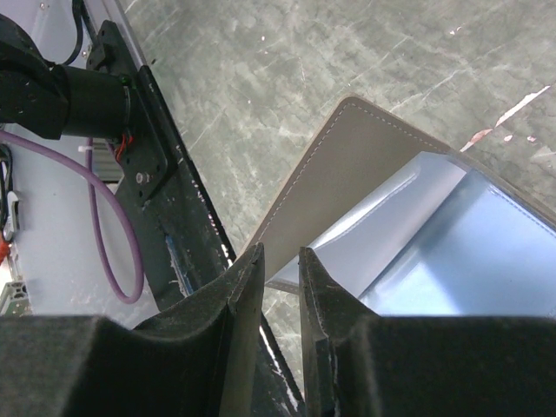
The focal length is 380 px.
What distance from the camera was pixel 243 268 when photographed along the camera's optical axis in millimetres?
118

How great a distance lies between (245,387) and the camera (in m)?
0.098

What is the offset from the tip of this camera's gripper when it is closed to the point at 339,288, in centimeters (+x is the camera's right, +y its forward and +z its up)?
(1.5, -5.1, -0.3)

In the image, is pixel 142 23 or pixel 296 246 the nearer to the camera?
pixel 296 246

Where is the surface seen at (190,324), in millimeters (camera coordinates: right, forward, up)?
(-17, 74, -23)

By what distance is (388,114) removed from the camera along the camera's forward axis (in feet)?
0.462

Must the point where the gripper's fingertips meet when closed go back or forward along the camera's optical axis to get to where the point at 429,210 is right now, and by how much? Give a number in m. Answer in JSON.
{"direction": "forward", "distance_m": 0.025}

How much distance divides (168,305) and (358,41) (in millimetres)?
276

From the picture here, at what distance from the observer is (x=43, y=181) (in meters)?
0.581

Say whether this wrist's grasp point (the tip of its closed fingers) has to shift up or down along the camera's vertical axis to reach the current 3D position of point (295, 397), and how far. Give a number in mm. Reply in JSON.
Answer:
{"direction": "down", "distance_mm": 112}

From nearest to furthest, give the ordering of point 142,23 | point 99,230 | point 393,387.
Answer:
point 393,387, point 142,23, point 99,230

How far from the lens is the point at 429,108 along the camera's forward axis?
188mm

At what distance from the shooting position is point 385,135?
147mm

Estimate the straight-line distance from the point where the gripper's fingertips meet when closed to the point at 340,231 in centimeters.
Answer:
3.7

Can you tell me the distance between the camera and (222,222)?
0.303 metres

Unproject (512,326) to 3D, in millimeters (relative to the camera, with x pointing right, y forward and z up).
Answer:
(21, 32, -10)

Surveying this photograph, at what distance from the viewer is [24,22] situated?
0.558 meters

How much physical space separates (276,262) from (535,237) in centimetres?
11.3

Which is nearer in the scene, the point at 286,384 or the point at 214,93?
the point at 286,384

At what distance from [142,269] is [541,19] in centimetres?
35.2

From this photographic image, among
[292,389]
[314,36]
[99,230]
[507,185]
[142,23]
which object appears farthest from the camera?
[99,230]

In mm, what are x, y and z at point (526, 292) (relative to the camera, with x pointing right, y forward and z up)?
(105, 154, -35)

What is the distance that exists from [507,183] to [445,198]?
0.090 feet

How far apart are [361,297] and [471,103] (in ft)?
0.374

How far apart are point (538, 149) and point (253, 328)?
0.142m

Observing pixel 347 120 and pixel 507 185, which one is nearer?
pixel 347 120

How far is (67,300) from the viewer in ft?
1.764
